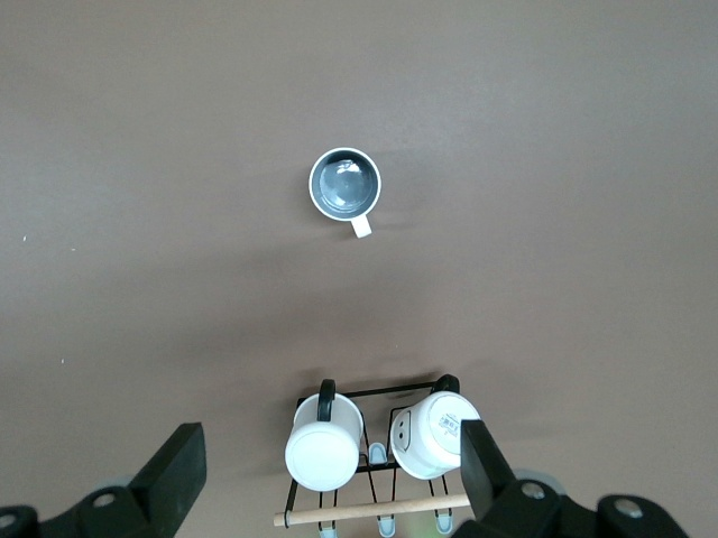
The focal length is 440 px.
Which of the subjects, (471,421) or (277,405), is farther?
(277,405)

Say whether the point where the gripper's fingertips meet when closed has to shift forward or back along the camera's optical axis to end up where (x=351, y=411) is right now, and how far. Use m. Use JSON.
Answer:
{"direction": "forward", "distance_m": 0.397}

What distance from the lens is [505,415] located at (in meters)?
0.651

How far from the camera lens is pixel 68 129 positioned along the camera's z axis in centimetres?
57.4

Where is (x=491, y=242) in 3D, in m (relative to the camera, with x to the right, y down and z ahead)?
(0.180, -0.039, 0.602)

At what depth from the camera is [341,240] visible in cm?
60.3

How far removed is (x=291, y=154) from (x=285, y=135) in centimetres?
2.6

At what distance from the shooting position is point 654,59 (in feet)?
1.817

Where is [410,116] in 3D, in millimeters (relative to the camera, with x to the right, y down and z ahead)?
(63, -204, 570)

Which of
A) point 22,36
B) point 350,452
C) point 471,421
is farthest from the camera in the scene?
point 22,36

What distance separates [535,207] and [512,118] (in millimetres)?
124

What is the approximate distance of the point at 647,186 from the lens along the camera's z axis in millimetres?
586

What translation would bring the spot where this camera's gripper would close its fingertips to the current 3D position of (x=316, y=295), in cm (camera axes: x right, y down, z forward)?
(-5.3, -2.5, 45.4)

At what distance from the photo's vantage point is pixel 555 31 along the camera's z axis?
1.795 feet

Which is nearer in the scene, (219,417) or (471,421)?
(471,421)

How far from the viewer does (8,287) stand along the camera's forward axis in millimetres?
619

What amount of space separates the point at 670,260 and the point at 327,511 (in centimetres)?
57.2

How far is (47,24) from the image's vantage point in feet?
1.799

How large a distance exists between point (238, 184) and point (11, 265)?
0.350 metres

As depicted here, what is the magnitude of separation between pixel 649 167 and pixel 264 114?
521 mm

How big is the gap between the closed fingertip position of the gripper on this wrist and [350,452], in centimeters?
36.1

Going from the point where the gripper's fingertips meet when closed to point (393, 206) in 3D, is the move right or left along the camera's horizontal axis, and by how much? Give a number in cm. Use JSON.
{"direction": "right", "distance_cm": 5.4}

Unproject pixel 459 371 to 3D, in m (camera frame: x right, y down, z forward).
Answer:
(0.144, 0.149, 0.639)

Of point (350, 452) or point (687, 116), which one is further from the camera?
point (687, 116)

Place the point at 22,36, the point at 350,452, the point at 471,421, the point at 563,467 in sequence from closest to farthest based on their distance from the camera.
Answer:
the point at 471,421 < the point at 350,452 < the point at 22,36 < the point at 563,467

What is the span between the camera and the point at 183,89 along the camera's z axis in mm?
563

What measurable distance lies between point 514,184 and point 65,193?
0.614m
